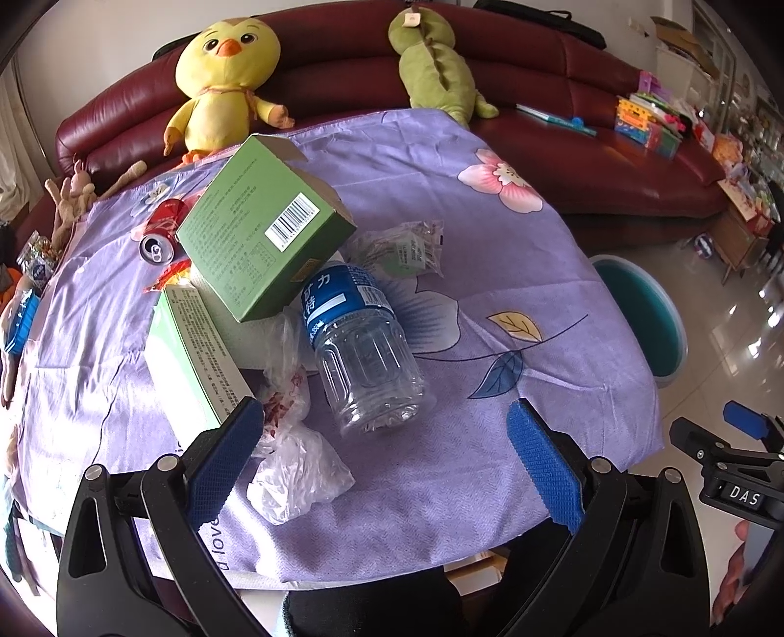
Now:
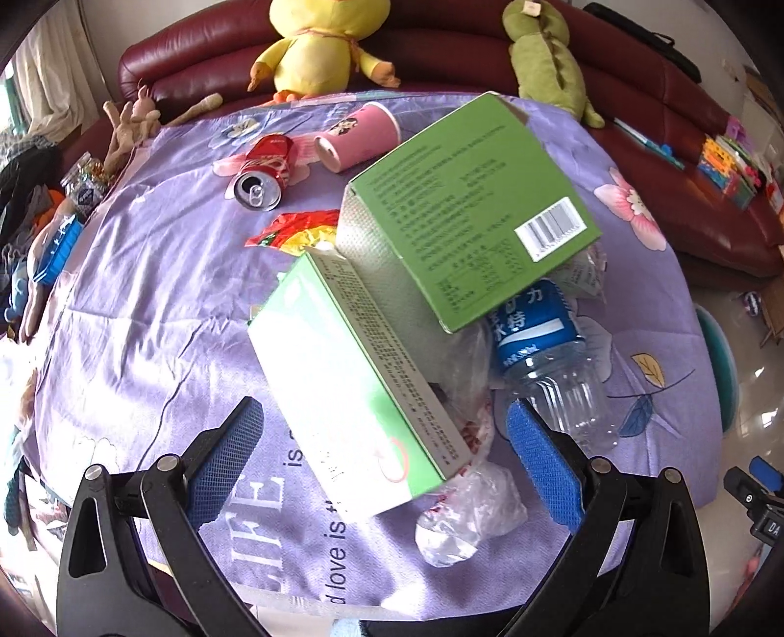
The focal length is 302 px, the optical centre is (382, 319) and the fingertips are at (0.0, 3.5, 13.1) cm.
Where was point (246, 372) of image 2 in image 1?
[148, 386]
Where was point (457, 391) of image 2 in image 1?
[272, 371]
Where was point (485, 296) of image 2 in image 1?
[253, 289]
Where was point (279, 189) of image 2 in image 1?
[171, 245]
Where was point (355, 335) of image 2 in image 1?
[180, 336]
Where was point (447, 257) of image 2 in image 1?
[225, 267]
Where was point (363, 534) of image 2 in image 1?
[228, 501]
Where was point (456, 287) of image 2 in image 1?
[234, 287]
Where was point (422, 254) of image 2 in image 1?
[212, 270]
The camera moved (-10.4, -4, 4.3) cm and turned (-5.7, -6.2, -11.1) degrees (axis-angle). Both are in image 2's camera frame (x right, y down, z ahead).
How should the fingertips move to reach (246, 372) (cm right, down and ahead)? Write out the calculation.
Same point in image 1: (148, 386)
Lens distortion: noticeable, but triangulation still works here
Without the rotation = (148, 386) rotated by (5.7, 6.2, 11.1) degrees = (193, 312)
Parallax in y = 312 - 372 = -60 px
Pixels from centre = 312 - 319 = -7 px
Depth = (focal length * move down - pixels from centre * move ahead) / parallax = (302 * (-4) - (-7) * 4.3) / (-60) = (-1208 - (-30.1)) / (-60) = -1177.9 / (-60) = 19.6 cm
Right of the camera: about -9.7 cm
Down from the camera: about 3.8 cm
Offset = (right, down, depth) - fingertips = (-9.7, 3.8, 19.6) - (0.0, 3.5, 13.1) = (-9.7, 0.3, 6.5) cm
Is that point where the fingertips would close? no
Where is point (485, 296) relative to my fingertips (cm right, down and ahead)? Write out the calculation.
Same point in image 1: (253, 289)
Lens distortion: too large to triangulate
Estimated depth: about 13.8 cm
Right of the camera: about 4.9 cm
Down from the camera: about -1.1 cm
Offset = (right, down, depth) - fingertips = (4.9, -1.1, 13.8) - (0.0, 3.5, 13.1) = (4.9, -4.6, 0.7) cm
Is that point where the fingertips would close? no
